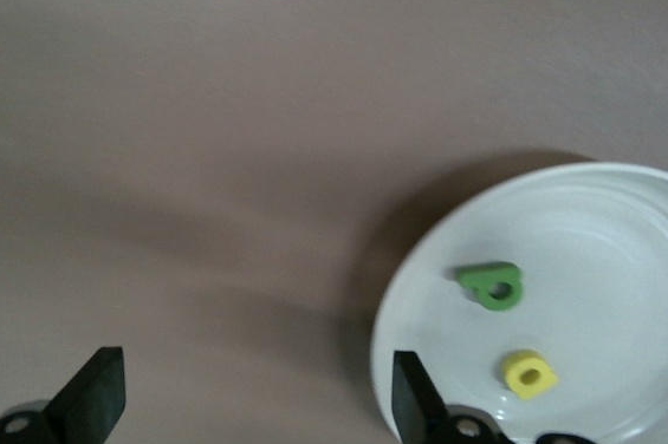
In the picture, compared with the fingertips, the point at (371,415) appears lower.
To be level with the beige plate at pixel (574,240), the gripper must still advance 74 millimeters.
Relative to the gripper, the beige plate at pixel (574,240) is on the right.
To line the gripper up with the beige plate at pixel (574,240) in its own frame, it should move 158 millimeters right and 27 millimeters up.
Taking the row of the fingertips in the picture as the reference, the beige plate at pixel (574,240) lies above it.
